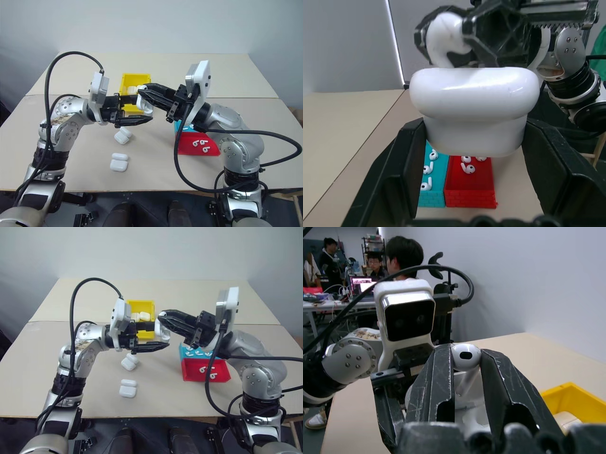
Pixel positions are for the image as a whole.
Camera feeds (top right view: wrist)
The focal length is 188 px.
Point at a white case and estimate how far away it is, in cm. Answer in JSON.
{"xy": [473, 106], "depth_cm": 7.1}
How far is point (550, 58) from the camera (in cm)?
22.2
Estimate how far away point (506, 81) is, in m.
0.070
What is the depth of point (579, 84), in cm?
24.3
